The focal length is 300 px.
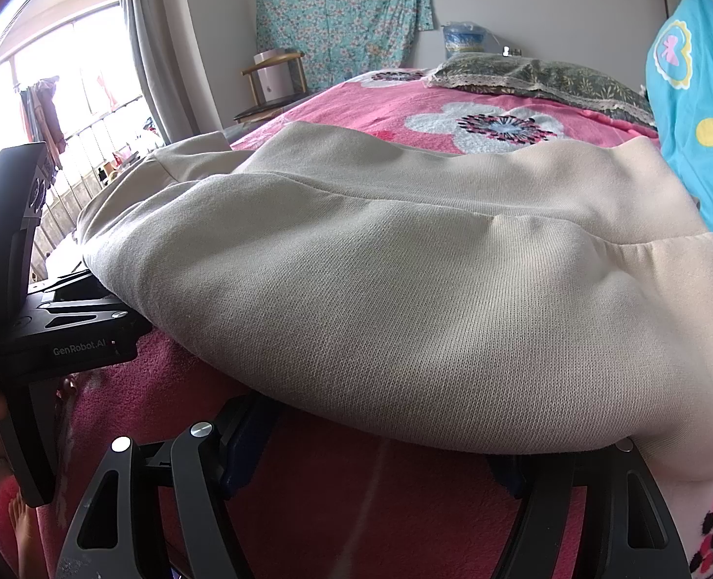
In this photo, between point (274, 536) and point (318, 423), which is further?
point (318, 423)

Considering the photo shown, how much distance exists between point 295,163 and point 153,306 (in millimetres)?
120

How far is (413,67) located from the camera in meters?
1.54

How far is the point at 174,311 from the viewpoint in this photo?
80 mm

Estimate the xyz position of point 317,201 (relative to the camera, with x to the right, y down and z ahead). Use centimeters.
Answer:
(-1.5, -3.4, 11.3)

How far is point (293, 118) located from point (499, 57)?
466 millimetres

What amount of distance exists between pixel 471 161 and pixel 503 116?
301 millimetres

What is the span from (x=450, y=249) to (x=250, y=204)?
0.244ft

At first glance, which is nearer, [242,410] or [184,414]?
[242,410]

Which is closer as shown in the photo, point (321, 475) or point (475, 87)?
point (321, 475)

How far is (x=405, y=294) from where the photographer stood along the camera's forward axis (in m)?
0.07

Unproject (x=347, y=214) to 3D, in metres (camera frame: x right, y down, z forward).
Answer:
(-0.003, -0.026, 0.103)

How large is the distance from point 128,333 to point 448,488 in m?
0.14

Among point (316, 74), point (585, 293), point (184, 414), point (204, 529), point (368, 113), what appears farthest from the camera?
point (316, 74)

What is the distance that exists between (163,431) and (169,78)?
2.42 m

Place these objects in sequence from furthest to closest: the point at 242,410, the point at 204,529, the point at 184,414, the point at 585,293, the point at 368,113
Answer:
the point at 368,113 → the point at 184,414 → the point at 242,410 → the point at 585,293 → the point at 204,529

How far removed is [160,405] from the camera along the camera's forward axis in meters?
0.12

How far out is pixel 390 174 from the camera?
15.6cm

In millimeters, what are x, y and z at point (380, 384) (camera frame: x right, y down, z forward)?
(5, 20, 62)

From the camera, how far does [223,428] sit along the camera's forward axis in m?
0.08

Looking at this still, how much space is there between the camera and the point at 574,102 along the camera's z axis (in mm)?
375

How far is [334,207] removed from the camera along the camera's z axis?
0.11 meters

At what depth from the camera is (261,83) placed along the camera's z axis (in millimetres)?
1763
